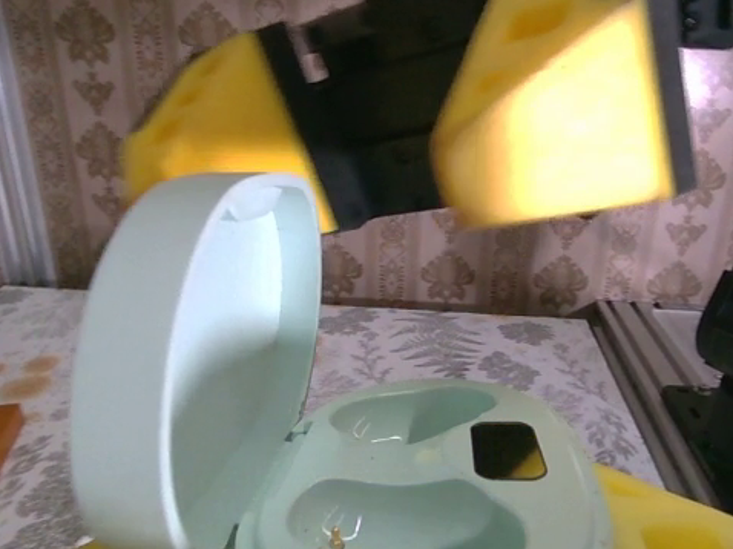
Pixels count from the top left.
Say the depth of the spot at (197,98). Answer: Around 144 mm.
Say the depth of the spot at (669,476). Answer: Around 424 mm.
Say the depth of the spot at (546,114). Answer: Around 81 mm.
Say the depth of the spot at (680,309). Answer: Around 698 mm.
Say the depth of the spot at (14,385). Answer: Around 553 mm.
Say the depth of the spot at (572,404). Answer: Around 515 mm.
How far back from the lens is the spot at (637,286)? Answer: 715 mm.
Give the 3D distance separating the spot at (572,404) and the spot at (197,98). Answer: 460 mm
